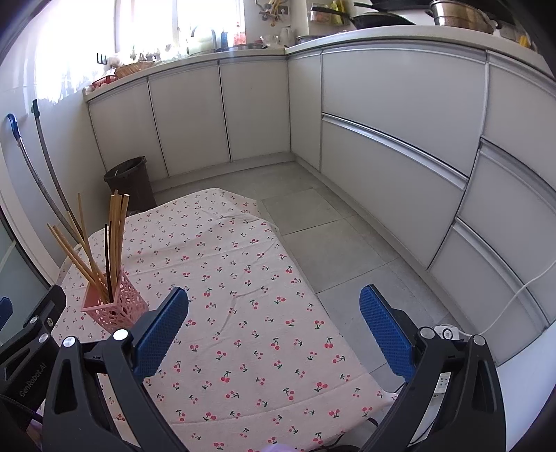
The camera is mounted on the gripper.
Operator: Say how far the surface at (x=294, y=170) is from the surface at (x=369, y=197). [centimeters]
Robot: 65.8 centimeters
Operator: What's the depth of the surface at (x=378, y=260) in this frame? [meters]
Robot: 0.712 meters
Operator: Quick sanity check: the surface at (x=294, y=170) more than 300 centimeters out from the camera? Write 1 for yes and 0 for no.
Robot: 0
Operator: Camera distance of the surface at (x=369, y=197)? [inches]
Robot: 29.9 inches
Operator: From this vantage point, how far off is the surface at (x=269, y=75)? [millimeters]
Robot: 1005 millimeters
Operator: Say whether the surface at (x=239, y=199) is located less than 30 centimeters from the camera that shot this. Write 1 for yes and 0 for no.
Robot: 0
